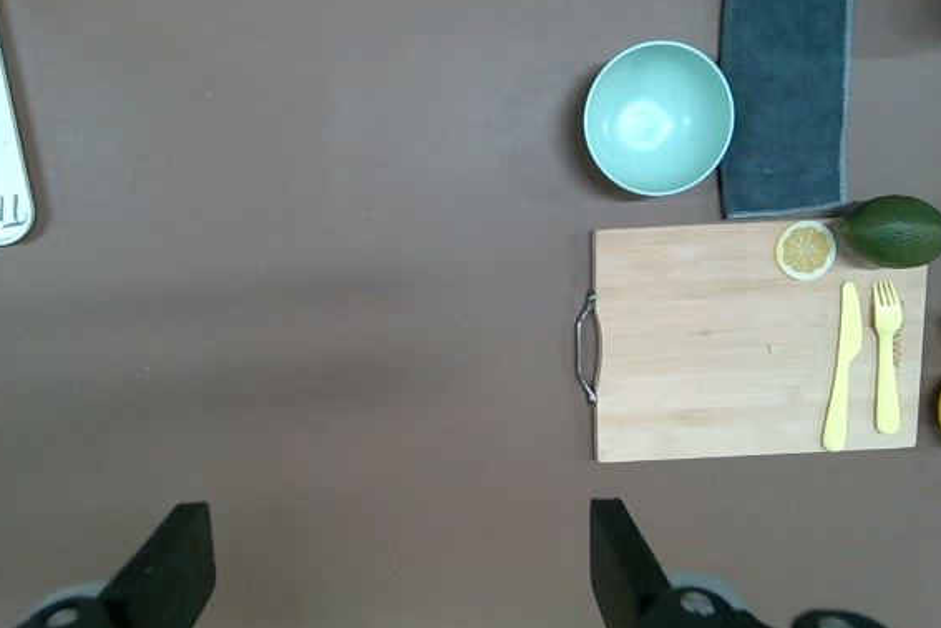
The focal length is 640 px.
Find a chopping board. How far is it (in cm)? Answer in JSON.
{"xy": [716, 353], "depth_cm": 63.4}
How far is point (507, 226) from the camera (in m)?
0.625
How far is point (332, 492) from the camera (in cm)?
66.3
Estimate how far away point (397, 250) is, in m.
0.627
